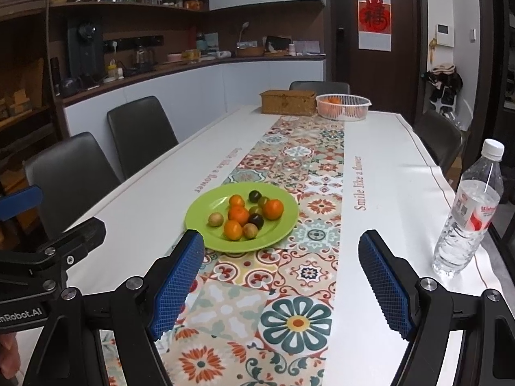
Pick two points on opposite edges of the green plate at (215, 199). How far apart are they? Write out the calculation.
Physical size ≈ 21.9 cm
Opposite edges: (184, 219), (298, 215)
Size in the image = √((298 - 184)² + (219 - 215)²) = 114 px
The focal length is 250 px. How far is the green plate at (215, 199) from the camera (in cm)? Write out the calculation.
Distance = focal length × physical size / size in the image = 250 × 21.9 / 114 = 48.0 cm
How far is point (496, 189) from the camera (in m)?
0.238
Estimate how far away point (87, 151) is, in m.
0.796
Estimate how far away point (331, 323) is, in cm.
27.5
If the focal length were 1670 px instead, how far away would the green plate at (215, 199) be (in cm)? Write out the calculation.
Distance = focal length × physical size / size in the image = 1670 × 21.9 / 114 = 320.8 cm
